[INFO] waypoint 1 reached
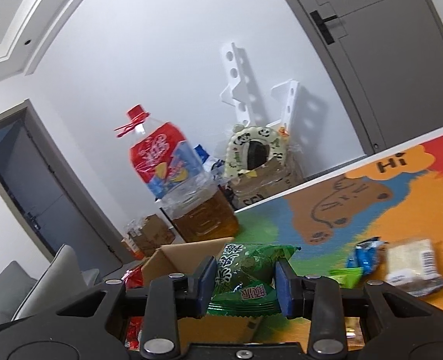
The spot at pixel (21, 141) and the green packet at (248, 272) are 11 feet apart.
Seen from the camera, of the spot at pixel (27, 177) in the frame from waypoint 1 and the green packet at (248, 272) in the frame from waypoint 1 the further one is the spot at pixel (27, 177) in the frame from waypoint 1.
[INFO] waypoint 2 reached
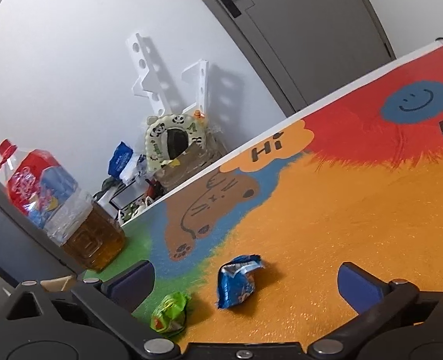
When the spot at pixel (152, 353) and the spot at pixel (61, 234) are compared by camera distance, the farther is the spot at pixel (61, 234).
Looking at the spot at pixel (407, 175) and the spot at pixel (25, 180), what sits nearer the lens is the spot at pixel (407, 175).
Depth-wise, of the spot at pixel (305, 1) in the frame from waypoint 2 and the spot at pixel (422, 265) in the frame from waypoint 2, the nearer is the spot at pixel (422, 265) in the frame from waypoint 2.
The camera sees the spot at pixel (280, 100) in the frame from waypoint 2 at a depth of 6 feet.
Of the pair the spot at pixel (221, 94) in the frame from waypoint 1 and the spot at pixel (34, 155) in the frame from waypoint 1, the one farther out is the spot at pixel (34, 155) in the frame from waypoint 1.
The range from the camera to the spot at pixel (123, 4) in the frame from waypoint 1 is 6 feet.
